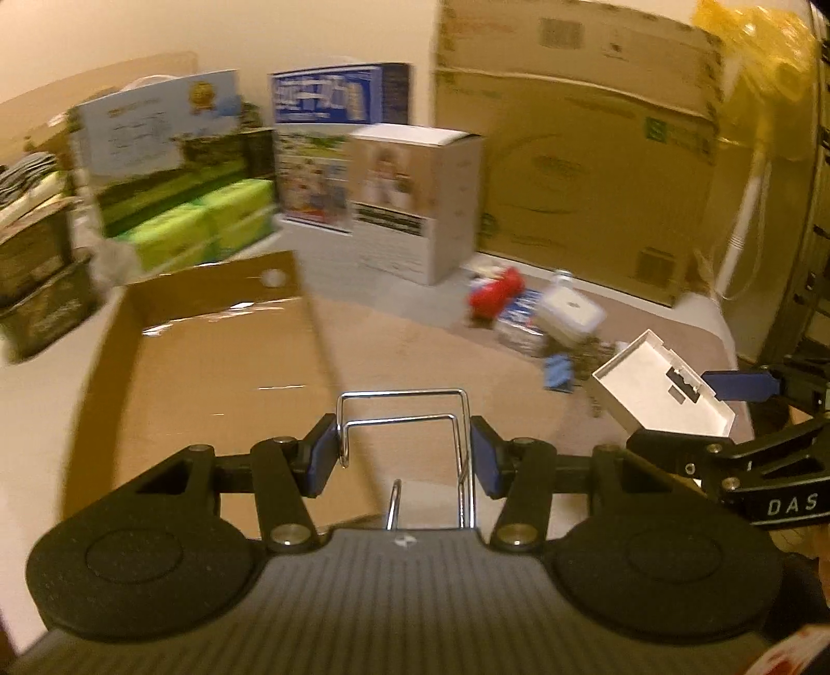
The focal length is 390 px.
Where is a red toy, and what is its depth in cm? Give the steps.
Position in the image: (493, 294)
Opposite edges: (472, 312), (523, 279)
Size in the image = √((523 - 472)² + (312 - 279)²) = 61 px
Actual size ≈ 6.7 cm
Distance from the camera = focal length · actual size / size in the image = 390 · 6.7 / 61 = 42.8 cm
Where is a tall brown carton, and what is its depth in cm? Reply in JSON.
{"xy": [581, 166], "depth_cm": 42.7}
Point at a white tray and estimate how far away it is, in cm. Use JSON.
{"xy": [654, 385], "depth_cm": 20.1}
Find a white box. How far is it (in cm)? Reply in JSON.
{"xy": [415, 208], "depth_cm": 43.5}
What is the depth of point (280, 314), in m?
0.423
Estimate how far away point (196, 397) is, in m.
0.317
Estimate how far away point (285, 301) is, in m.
0.444
